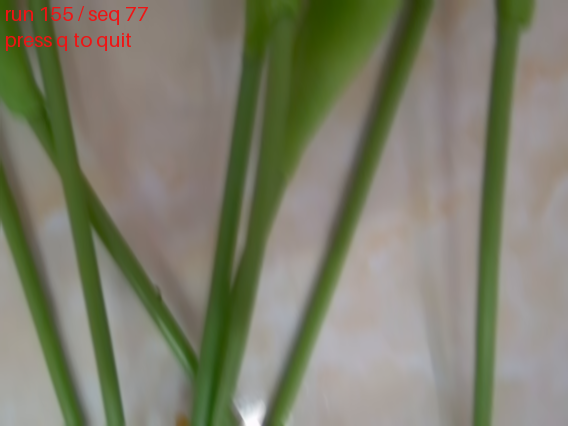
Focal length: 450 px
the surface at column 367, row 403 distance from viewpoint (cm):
15
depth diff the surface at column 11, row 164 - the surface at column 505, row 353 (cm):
-6
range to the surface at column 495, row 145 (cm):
14
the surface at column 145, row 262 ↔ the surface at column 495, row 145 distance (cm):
10
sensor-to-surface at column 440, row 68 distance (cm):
14
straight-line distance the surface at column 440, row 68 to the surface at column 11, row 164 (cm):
12
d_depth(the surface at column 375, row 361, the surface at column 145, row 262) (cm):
3
